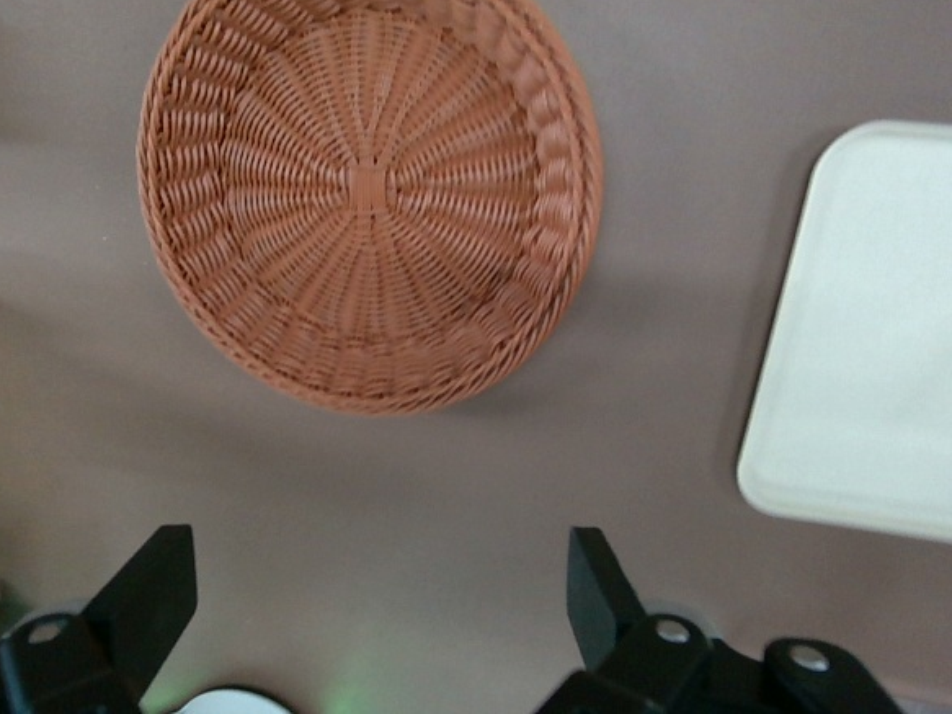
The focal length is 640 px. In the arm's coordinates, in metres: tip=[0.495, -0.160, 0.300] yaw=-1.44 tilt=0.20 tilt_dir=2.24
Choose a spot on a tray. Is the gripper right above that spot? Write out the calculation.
Tray: at (869, 340)
Going straight down, the gripper lands at: (486, 296)
Gap right in the picture: about 0.251 m
Gap up in the picture: about -0.025 m
Picture right, in the arm's axes = (cos(yaw), sin(yaw)) = (cos(-1.44), sin(-1.44)) = (0.130, -0.991)
Picture up, in the arm's axes = (-sin(yaw), cos(yaw)) = (0.991, 0.130)
Move = gap right * picture right + gap up * picture up = 0.251 * (0.130, -0.991) + (-0.025) * (0.991, 0.130) = (0.008, -0.252) m
Target = tip + move = (0.495, -0.160) + (0.008, -0.252) = (0.503, -0.412) m
Length of the move = sqrt(0.008^2 + (-0.252)^2) = 0.252 m
Lined up (within 0.02 m)? 0.252 >= 0.02, so no
